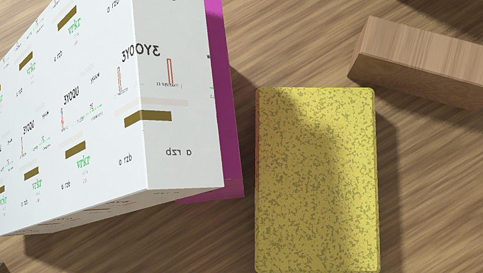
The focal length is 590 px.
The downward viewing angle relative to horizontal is 79°.
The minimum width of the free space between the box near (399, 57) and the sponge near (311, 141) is 1 centimetre.
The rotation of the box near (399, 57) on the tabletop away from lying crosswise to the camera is 16°.
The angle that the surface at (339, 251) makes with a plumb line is 90°.
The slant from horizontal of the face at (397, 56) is 0°.
